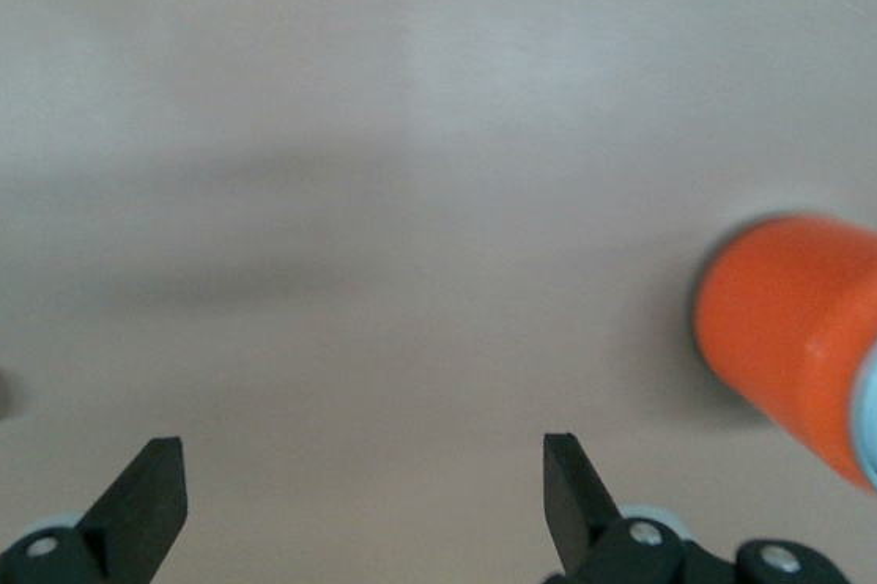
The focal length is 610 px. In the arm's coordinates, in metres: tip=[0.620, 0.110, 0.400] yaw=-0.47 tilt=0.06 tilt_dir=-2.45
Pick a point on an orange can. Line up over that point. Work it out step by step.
Orange can: at (799, 321)
Going straight down, the gripper lands at: (400, 210)
Offset right in the picture ≈ 0.291 m
Offset up in the picture ≈ -0.064 m
Picture right, in the arm's axes = (cos(yaw), sin(yaw)) = (cos(-0.47), sin(-0.47)) = (0.892, -0.453)
Picture up, in the arm's axes = (-sin(yaw), cos(yaw)) = (0.453, 0.892)
Move = offset right * picture right + offset up * picture up = 0.291 * (0.892, -0.453) + (-0.064) * (0.453, 0.892) = (0.231, -0.189) m
Target = tip + move = (0.620, 0.110) + (0.231, -0.189) = (0.851, -0.079) m
Length of the move = sqrt(0.231^2 + (-0.189)^2) = 0.298 m
Lined up before moving (within 0.02 m)? 0.298 >= 0.02, so no
